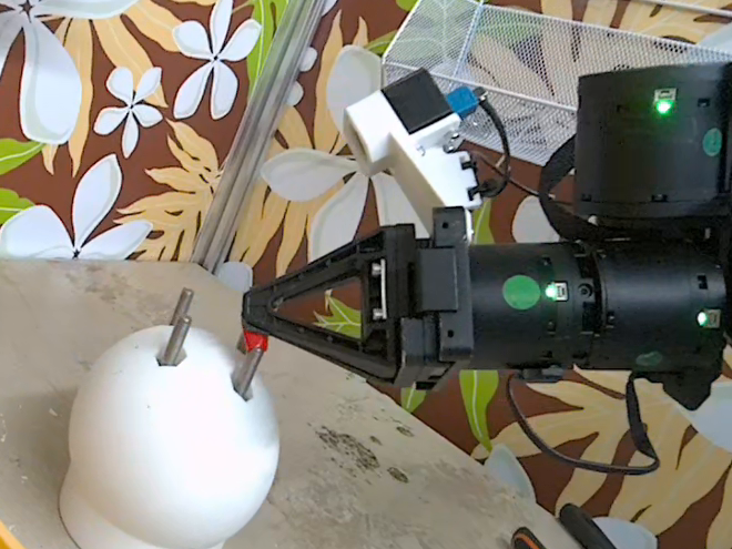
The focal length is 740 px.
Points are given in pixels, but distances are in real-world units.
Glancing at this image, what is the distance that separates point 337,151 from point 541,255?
1.907 feet

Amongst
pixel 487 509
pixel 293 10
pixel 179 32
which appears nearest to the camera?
pixel 487 509

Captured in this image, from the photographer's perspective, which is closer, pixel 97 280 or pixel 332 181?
pixel 97 280

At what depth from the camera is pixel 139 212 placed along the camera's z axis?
0.865 metres

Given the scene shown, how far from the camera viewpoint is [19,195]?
0.697 meters

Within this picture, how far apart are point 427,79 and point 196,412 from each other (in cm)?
19.5

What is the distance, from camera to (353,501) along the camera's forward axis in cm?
57.9

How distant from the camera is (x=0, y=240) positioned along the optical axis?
0.698 metres

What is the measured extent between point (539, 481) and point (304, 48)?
53.1 centimetres

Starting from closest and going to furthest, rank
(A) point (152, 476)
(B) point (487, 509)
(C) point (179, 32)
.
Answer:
(A) point (152, 476)
(B) point (487, 509)
(C) point (179, 32)

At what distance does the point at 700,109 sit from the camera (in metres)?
0.355

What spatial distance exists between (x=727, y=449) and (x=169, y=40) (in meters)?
0.634

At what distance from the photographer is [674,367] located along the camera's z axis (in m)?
0.382

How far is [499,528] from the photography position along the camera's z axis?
67.0cm

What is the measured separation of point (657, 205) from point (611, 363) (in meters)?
0.067

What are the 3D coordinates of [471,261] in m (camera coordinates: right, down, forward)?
(0.043, -0.005, 0.376)

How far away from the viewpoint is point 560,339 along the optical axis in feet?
1.217

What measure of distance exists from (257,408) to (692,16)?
0.570 metres

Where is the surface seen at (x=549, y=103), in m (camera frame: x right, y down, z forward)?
(0.159, -0.152, 0.806)

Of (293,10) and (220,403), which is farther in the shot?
(293,10)

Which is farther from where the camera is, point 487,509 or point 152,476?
point 487,509

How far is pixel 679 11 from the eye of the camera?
2.560 ft

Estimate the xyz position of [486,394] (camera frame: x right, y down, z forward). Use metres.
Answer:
(0.113, 0.120, 0.858)
